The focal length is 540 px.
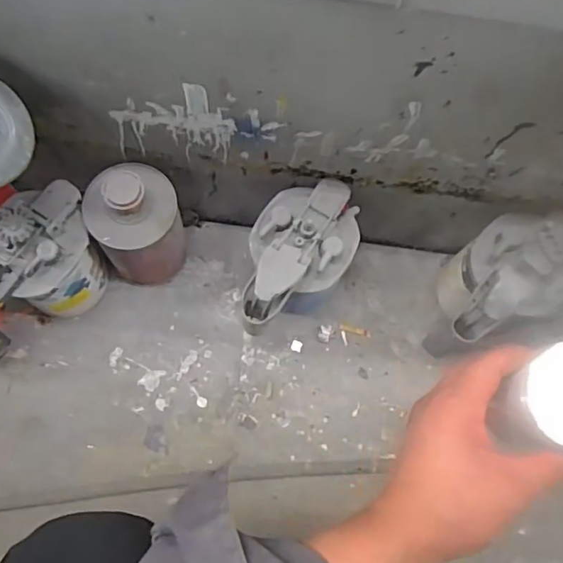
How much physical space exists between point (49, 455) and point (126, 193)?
337 millimetres

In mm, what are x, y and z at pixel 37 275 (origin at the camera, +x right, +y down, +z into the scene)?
(-255, -6, 553)

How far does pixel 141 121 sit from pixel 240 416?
0.36 metres

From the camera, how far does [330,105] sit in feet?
1.58

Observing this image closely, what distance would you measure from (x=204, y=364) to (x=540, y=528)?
0.44 metres

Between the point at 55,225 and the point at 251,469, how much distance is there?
0.36 metres

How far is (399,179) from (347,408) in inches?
11.22

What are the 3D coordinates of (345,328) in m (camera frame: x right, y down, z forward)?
(0.082, 0.061, 0.710)

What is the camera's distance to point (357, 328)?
2.334ft

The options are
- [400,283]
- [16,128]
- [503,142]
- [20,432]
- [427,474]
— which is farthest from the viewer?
[400,283]

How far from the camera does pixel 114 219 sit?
1.847ft

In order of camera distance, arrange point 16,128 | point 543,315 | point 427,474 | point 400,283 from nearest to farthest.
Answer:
point 427,474 → point 16,128 → point 543,315 → point 400,283

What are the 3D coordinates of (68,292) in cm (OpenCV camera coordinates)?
(-24.0, 1.2, 59.9)

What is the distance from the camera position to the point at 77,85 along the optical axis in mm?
483

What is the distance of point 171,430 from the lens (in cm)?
65.3

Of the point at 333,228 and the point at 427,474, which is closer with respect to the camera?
the point at 427,474

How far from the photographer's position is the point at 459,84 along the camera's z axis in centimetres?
43.9

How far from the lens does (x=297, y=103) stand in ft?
1.59

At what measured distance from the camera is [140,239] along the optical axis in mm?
567

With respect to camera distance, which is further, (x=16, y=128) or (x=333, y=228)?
(x=333, y=228)

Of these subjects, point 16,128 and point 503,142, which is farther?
point 503,142

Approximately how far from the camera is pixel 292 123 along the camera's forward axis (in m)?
0.51

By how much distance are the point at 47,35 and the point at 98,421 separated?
432 mm
